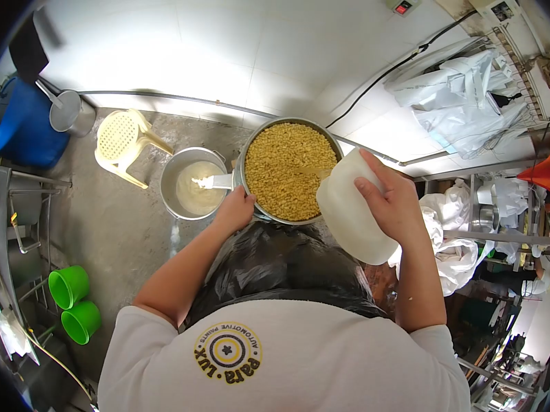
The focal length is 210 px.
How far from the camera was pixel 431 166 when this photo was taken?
1.194m

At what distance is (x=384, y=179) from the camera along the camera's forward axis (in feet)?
0.905

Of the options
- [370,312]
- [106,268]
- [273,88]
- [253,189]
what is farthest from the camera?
[106,268]

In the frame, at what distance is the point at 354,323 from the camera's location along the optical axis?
0.222 m

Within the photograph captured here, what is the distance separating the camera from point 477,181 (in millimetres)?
893

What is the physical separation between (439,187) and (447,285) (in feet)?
2.541

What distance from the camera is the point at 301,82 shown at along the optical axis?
754mm

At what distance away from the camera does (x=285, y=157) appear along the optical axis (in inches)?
22.63

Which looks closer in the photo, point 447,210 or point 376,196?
point 376,196

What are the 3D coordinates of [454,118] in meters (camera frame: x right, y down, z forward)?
(0.658, -0.333, 0.521)

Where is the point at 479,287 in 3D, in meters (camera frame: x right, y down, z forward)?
(2.920, 1.181, 1.782)

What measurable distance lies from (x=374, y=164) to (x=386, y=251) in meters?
0.202

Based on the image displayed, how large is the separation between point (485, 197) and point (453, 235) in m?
0.409

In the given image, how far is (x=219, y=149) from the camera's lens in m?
1.433

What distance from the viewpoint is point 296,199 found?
1.861 feet

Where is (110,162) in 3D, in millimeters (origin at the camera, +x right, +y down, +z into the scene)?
(-846, -225, 826)

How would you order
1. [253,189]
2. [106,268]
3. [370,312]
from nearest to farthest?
1. [370,312]
2. [253,189]
3. [106,268]

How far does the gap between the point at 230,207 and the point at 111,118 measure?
37.65 inches

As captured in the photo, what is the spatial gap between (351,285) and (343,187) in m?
0.159

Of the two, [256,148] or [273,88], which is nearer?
[256,148]

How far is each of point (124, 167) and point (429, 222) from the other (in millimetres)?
1772

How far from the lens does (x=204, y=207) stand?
1300 millimetres

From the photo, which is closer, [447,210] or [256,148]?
[256,148]
